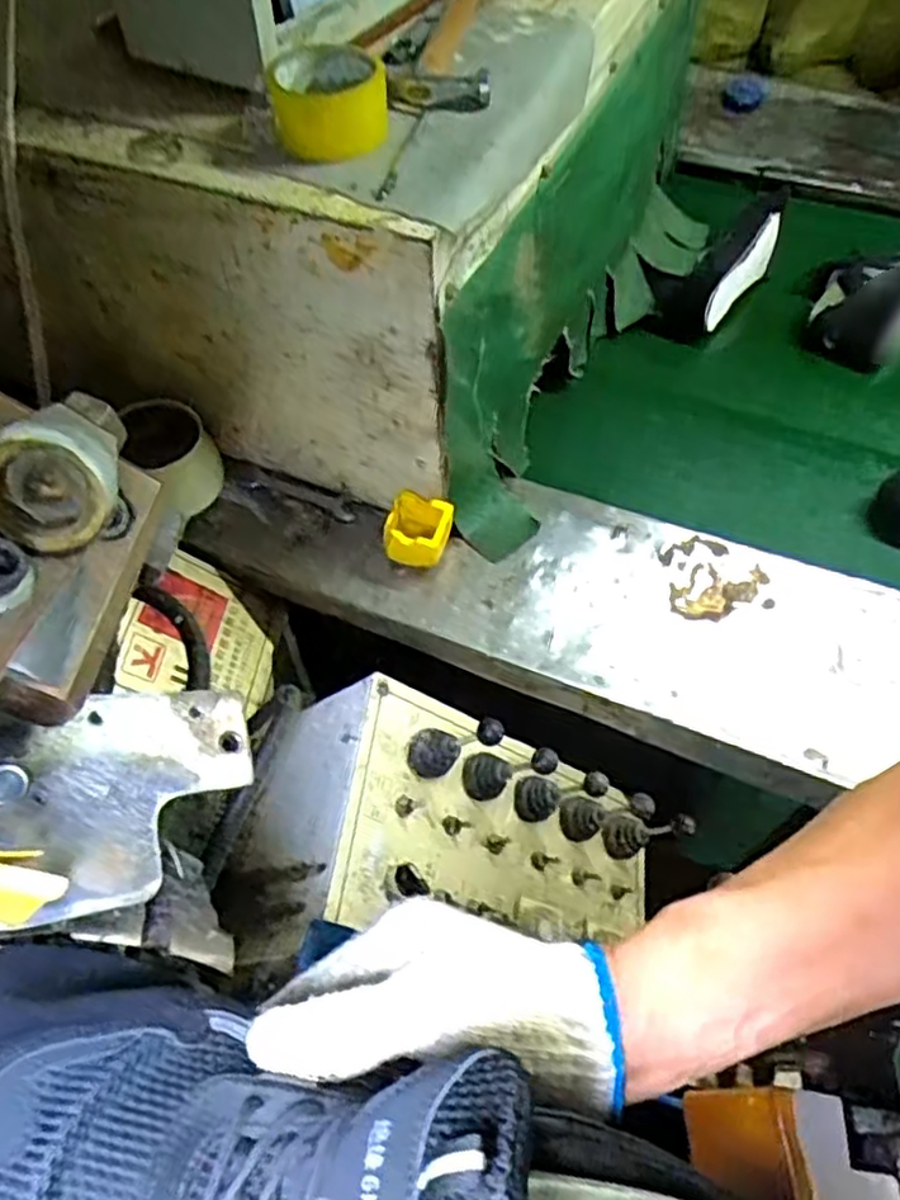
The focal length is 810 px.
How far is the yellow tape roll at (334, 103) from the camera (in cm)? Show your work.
Endpoints: (268, 102), (388, 102)
Actual size ≈ 10.2 cm
Size in the image = 388 − 268 = 120 px
Distance from the camera = focal length × actual size ÷ size in the image = 810 × 10.2 ÷ 120 = 68.8 cm
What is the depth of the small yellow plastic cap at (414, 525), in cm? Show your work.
Endpoints: (425, 496), (405, 567)
Actual size ≈ 7.8 cm
Size in the image = √((425 − 405)² + (567 − 496)²) = 74 px
Distance from the camera = focal length × actual size ÷ size in the image = 810 × 7.8 ÷ 74 = 85.4 cm
